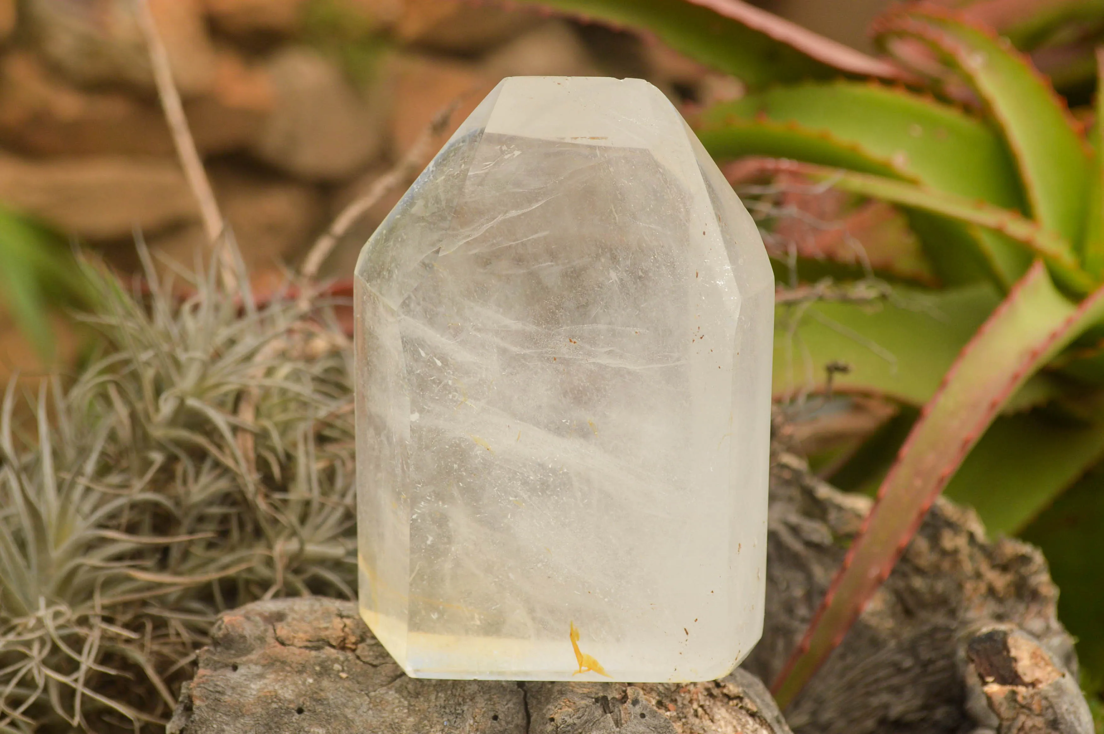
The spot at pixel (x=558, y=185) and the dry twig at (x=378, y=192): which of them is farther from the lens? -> dry twig at (x=378, y=192)
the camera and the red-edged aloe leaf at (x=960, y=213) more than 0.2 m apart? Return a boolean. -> True
